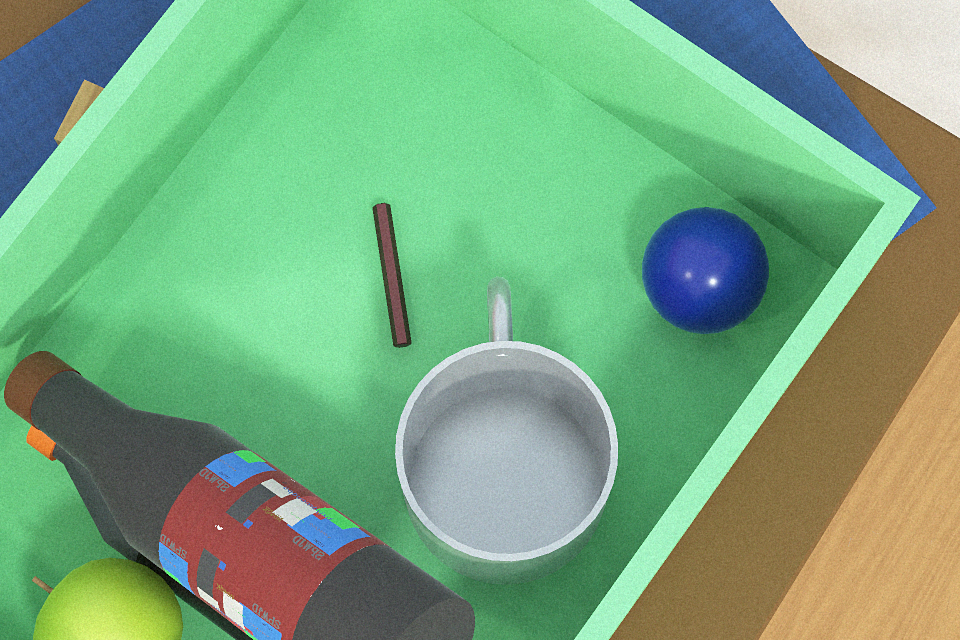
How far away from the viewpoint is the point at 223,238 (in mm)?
1023

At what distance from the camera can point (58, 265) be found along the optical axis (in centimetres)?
97.0

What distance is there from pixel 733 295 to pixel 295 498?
22.5 cm

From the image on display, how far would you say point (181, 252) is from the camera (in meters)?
1.022

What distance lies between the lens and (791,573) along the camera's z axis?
39.07 inches

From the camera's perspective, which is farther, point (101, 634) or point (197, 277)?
point (197, 277)

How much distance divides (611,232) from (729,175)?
0.203ft

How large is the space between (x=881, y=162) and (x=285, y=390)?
297 millimetres

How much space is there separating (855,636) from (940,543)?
0.101 meters

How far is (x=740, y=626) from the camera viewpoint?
3.239 ft

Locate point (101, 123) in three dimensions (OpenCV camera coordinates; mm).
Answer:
(-156, -81, 913)

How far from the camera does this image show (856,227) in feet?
3.123

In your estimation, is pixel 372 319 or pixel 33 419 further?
pixel 372 319

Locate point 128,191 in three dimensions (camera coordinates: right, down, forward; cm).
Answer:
(-15.8, -5.8, 99.1)

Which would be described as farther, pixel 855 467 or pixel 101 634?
pixel 855 467

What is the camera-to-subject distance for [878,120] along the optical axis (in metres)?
1.039

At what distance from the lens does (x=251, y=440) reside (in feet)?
3.288
